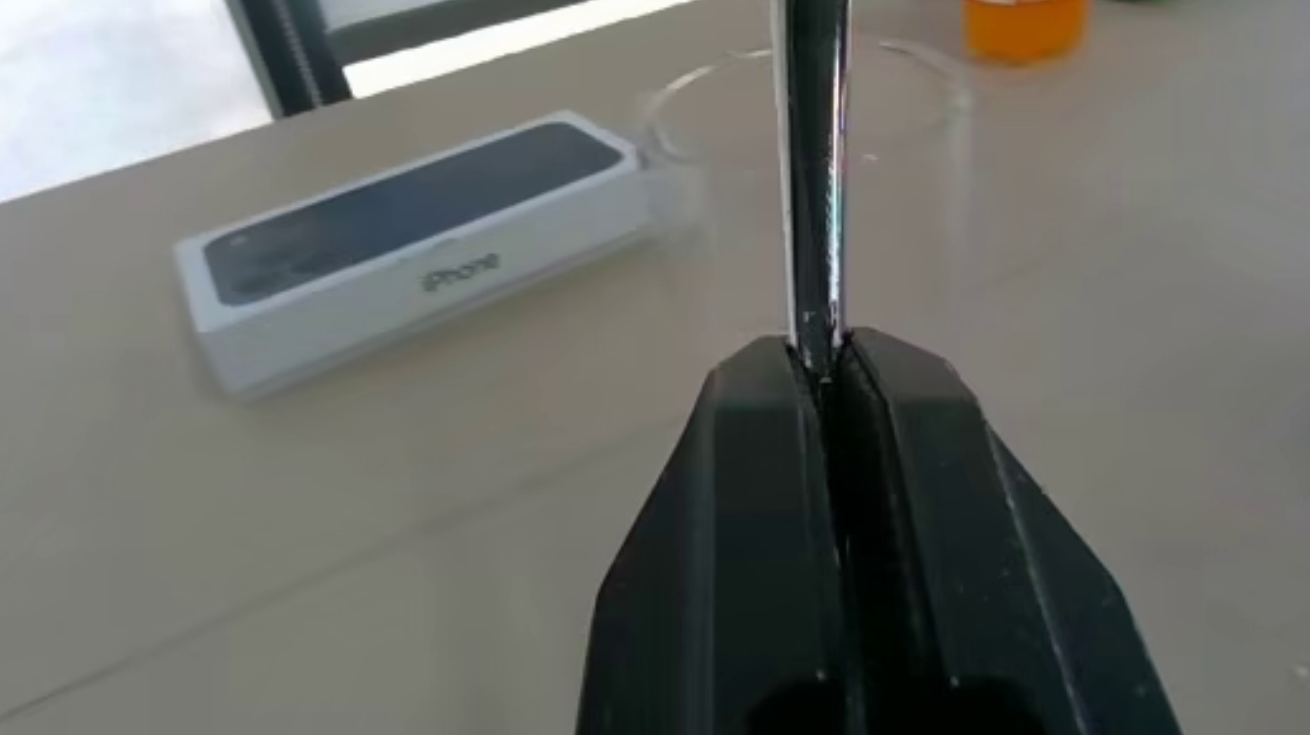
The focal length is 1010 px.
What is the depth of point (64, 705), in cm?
24.2
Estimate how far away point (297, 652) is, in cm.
24.6
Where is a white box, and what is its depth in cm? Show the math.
Location: (307, 285)
Opposite edges: (196, 326), (639, 173)
Apparent size = sqrt((639 - 196)^2 + (326 - 173)^2) = 469 px
Physical size ≈ 16.5 cm
Depth = focal length * physical size / apparent size = 1010 * 16.5 / 469 = 35.5 cm
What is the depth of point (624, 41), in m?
0.61
